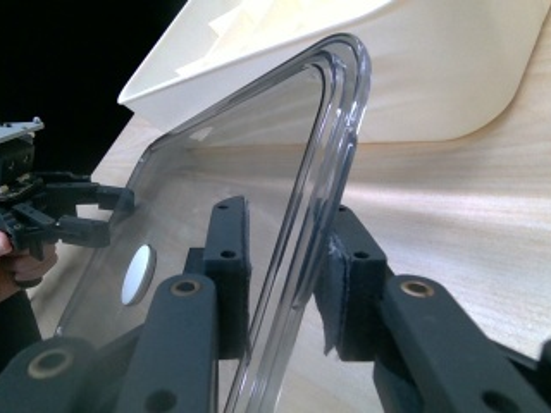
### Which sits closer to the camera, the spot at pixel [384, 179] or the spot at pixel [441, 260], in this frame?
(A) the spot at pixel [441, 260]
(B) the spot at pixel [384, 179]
A

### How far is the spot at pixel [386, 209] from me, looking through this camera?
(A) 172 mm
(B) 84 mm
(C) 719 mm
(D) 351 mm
A

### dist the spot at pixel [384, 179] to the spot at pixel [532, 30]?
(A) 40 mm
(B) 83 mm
B

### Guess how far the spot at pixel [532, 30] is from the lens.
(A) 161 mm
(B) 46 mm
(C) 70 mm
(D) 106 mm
A

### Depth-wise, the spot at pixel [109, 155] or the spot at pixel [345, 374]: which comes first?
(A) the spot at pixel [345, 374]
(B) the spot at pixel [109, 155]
A

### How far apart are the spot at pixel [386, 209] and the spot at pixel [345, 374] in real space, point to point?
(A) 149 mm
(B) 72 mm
B

